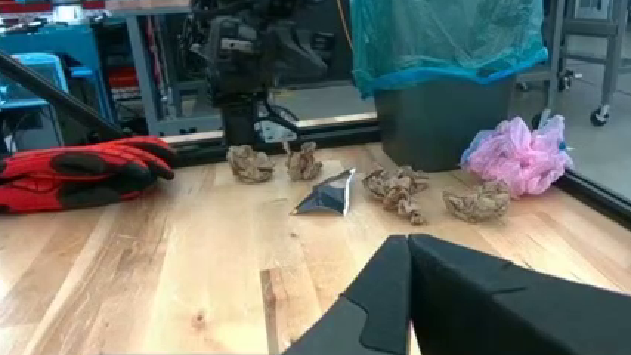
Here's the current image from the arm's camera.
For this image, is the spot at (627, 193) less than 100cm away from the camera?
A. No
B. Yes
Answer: A
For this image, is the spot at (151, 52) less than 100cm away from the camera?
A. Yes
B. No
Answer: B
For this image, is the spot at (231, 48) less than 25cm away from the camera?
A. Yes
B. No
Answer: B
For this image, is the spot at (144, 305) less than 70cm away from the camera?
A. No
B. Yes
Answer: B
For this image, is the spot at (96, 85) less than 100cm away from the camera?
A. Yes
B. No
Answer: B
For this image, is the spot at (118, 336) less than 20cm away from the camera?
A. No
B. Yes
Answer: A
